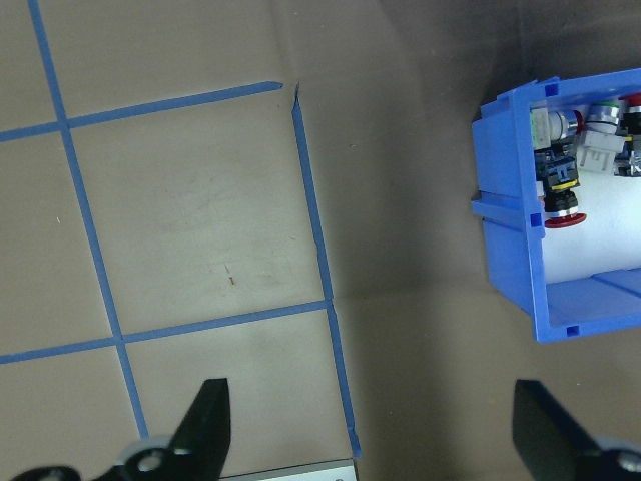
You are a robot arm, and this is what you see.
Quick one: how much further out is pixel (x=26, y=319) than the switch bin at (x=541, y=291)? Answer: about 14.4 centimetres
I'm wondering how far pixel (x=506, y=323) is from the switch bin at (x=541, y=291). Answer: about 16.0 centimetres
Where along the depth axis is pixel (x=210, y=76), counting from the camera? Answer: about 47.4 centimetres
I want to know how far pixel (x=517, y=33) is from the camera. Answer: about 46.9 centimetres
